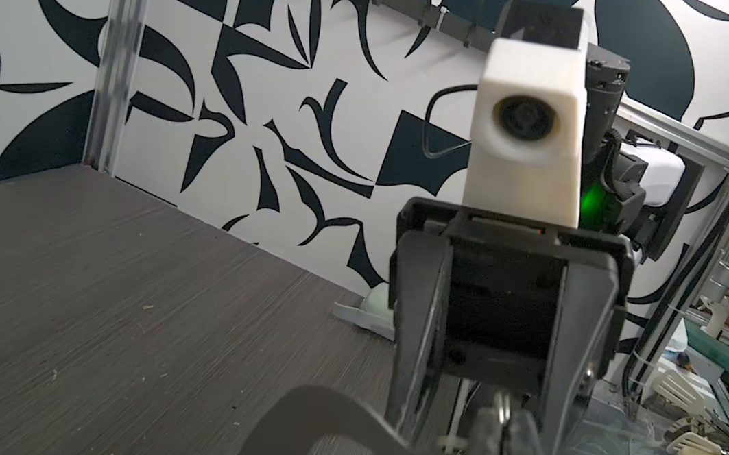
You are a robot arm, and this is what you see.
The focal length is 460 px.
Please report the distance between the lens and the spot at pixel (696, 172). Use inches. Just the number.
15.6

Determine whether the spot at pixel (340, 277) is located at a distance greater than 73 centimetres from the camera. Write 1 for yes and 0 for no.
1

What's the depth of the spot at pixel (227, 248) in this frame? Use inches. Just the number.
33.1

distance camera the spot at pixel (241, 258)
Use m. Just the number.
0.825

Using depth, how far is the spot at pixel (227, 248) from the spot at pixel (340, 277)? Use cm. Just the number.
19.5

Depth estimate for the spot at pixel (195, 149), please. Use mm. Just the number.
932

